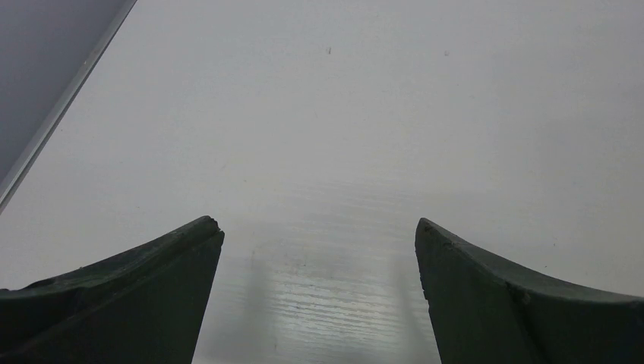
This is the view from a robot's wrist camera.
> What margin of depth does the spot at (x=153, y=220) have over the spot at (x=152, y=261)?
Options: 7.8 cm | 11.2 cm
11.2 cm
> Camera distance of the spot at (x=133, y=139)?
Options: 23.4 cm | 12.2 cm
23.4 cm
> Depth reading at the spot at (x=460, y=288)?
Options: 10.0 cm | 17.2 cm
10.0 cm
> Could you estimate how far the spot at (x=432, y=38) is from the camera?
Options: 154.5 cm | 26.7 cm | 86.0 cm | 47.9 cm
26.7 cm
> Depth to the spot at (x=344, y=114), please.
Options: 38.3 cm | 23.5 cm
23.5 cm
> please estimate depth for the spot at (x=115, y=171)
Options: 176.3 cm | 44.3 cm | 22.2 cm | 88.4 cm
22.2 cm
